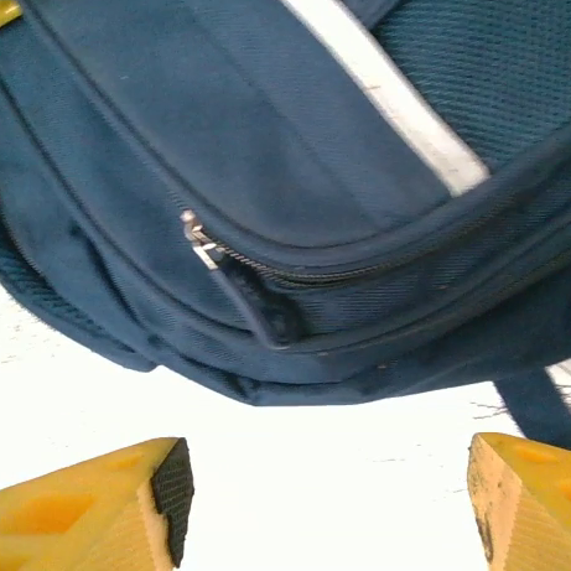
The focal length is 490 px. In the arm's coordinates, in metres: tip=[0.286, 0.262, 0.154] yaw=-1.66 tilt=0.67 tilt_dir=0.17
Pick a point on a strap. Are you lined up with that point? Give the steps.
Strap: pixel (536, 406)
Spot straight below the gripper: (386, 407)
Gap right in the picture ≈ 0.066 m
Gap up in the picture ≈ 0.000 m
Picture right, in the arm's axes = (cos(yaw), sin(yaw)) = (cos(-1.66), sin(-1.66)) = (-0.089, -0.996)
Picture up, in the arm's axes = (-sin(yaw), cos(yaw)) = (0.996, -0.089)
Move = gap right · picture right + gap up · picture up = 0.066 · (-0.089, -0.996) + 0.000 · (0.996, -0.089) = (-0.006, -0.066) m
Target = tip + move = (0.286, 0.262) + (-0.006, -0.066) = (0.280, 0.196) m
Length of the move = √((-0.006)² + (-0.066)²) = 0.066 m
Lined up (within 0.02 m)? 0.066 ≥ 0.02, so no
